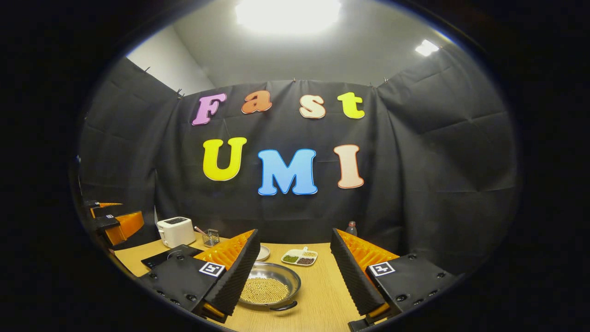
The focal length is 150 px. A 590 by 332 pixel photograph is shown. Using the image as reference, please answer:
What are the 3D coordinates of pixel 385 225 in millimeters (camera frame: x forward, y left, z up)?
(761, -572, -408)

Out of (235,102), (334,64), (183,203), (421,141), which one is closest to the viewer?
(421,141)

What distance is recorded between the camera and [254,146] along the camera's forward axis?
938mm

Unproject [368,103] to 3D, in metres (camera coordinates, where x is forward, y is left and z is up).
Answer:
(1.009, -0.606, 0.615)

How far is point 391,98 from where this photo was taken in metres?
0.87

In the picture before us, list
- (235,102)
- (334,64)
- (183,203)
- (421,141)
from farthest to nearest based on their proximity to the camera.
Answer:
(334,64) > (235,102) > (183,203) > (421,141)

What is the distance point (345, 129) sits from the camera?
95.7 centimetres

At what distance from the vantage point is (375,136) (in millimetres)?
932

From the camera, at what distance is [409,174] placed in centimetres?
68.7

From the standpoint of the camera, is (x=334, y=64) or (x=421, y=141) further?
(x=334, y=64)

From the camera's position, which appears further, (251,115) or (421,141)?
(251,115)

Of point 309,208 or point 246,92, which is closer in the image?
point 309,208

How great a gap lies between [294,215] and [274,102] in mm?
919

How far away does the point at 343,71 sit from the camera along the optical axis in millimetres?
1911

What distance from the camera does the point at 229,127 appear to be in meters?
0.96

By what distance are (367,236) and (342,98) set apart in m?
1.19

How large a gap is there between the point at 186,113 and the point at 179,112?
0.09 meters

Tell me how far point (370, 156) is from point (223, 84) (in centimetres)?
270.6

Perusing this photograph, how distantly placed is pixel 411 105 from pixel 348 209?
90.4 centimetres

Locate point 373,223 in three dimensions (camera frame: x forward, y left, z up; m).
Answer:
(0.803, -0.497, -0.396)

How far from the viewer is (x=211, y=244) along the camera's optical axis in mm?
622

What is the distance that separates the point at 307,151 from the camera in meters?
0.93

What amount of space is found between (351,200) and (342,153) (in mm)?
343
